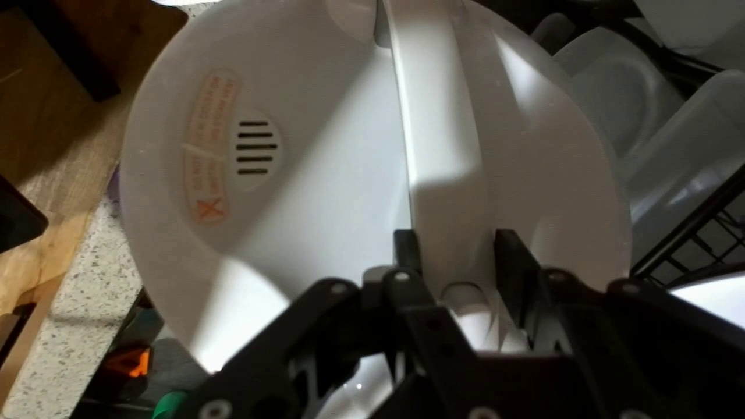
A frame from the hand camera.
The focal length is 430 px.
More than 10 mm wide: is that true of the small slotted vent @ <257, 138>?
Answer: Yes
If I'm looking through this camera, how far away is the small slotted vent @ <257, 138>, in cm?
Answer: 21.2 cm
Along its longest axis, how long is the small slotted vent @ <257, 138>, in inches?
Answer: 1.5 in
